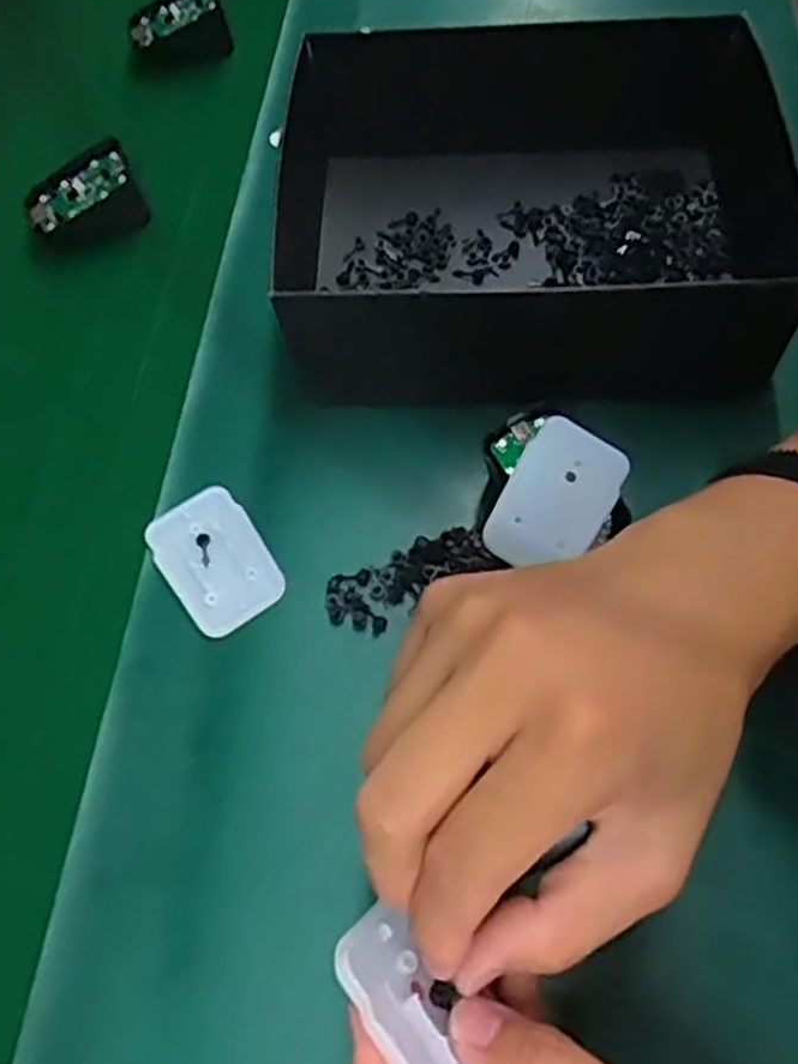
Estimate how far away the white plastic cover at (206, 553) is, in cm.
39.5
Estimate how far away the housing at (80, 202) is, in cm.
50.8
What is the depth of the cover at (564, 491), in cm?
36.9
